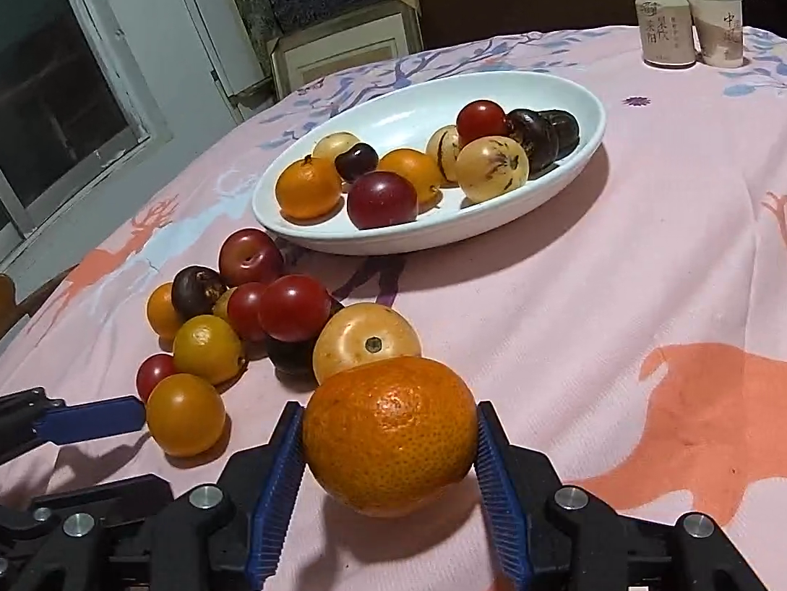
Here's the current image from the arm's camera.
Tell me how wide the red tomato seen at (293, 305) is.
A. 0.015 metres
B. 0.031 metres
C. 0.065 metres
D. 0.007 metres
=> B.
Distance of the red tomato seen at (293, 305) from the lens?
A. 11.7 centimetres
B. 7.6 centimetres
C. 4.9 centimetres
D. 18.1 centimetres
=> D.
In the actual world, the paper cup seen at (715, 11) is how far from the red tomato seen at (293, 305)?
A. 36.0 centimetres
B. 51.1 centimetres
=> B.
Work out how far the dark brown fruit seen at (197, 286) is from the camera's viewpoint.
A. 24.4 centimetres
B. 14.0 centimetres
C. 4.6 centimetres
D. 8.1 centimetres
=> A.
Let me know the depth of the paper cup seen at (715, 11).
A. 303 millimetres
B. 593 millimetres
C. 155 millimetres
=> A.
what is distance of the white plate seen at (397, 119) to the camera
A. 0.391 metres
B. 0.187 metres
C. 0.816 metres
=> A.
